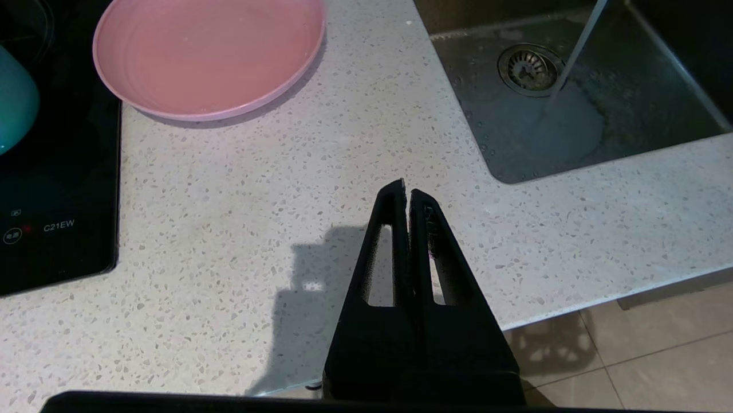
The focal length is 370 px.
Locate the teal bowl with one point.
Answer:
[14,103]

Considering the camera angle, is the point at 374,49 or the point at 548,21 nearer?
the point at 374,49

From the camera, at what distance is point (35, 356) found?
232 millimetres

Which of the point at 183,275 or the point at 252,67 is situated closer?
the point at 183,275

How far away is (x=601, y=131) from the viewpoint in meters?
0.567

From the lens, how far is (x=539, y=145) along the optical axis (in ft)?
1.829

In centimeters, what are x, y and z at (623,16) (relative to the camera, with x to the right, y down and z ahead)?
(46.1, -35.5, 66.3)

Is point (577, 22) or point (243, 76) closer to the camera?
point (243, 76)

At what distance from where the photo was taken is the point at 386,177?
0.286 m

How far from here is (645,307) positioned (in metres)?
1.013

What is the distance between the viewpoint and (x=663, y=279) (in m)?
0.255

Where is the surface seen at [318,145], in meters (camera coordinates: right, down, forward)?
(-0.037, -0.054, 0.296)

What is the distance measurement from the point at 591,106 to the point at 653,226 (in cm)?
38.9

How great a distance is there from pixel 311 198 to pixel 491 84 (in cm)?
45.4

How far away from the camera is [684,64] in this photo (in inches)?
23.66

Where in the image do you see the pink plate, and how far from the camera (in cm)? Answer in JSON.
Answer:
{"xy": [207, 54], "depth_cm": 33.8}

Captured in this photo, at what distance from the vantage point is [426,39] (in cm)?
35.4

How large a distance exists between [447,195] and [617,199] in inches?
5.07

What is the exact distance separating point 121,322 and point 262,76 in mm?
216
